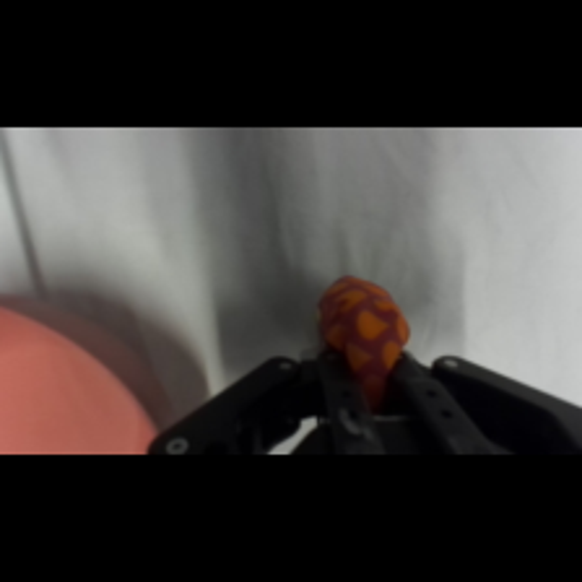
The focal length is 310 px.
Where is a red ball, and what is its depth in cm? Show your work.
Location: (365, 331)
Edges: (340, 355), (399, 312)
Apparent size = sqrt((399 - 340)^2 + (355 - 312)^2) = 73 px
Actual size: about 2.8 cm
Distance = focal length * actual size / apparent size = 310 * 2.8 / 73 = 11.9 cm
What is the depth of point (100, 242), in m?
0.156
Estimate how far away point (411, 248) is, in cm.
16.4
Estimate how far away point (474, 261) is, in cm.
16.7
